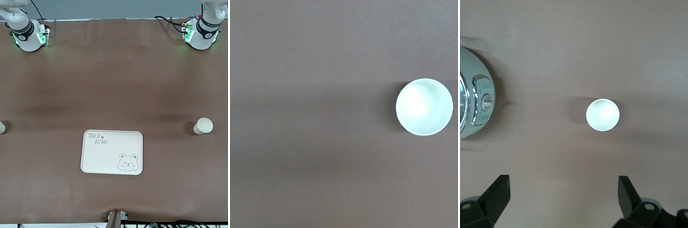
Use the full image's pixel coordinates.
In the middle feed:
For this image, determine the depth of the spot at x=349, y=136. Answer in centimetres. It's roughly 60.0 cm from the lens.
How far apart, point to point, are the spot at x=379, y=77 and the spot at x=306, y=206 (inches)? Looks like 9.4 in.
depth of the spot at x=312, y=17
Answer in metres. I'd estimate 0.577 m.
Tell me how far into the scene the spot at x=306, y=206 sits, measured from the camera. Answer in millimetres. I'd say 625 mm.
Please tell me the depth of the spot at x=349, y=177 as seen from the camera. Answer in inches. Around 24.0 in.
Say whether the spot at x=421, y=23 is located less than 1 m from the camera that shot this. yes
